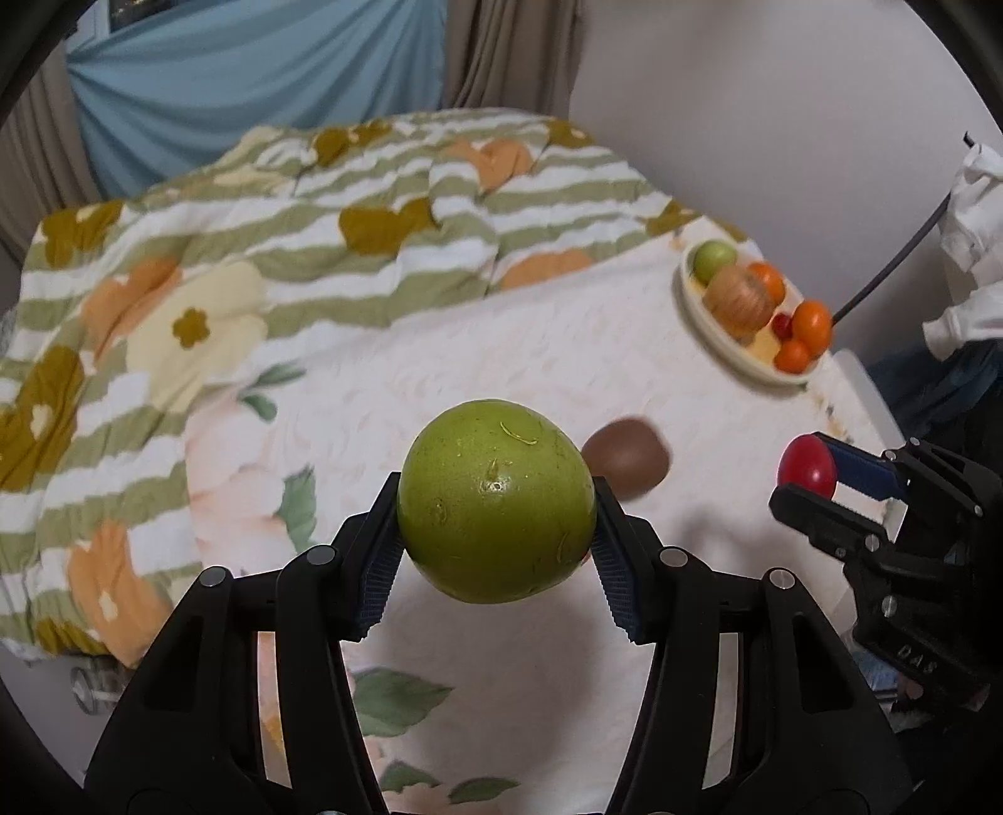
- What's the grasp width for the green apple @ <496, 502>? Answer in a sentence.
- To grasp the green apple @ <496, 502>, the gripper must open about 2.0 in.
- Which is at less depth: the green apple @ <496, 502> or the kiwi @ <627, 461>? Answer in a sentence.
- Of the green apple @ <496, 502> and the kiwi @ <627, 461>, the camera is closer to the green apple.
